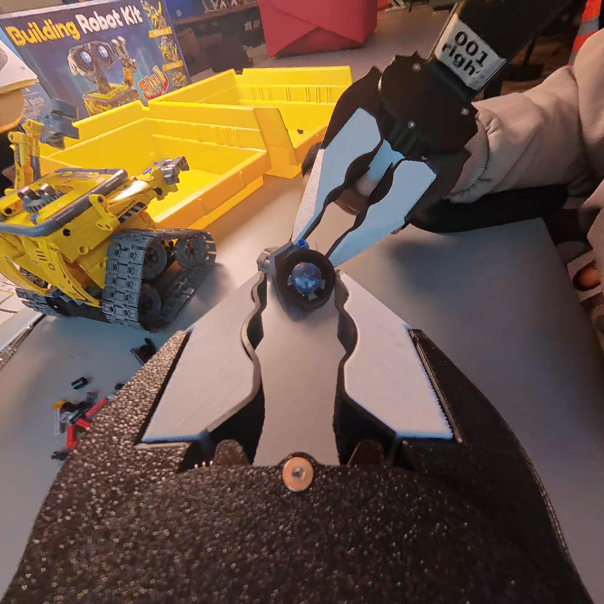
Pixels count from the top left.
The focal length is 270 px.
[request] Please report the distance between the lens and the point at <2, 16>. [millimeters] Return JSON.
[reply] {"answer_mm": 385}
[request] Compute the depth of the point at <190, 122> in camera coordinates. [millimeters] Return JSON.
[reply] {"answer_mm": 441}
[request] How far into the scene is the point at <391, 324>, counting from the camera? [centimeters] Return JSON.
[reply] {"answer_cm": 9.7}
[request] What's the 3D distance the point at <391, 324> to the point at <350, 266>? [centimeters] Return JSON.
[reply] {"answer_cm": 19.7}
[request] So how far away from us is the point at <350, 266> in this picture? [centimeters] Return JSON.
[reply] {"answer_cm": 28.7}
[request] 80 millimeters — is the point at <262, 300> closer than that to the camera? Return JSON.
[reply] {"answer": false}
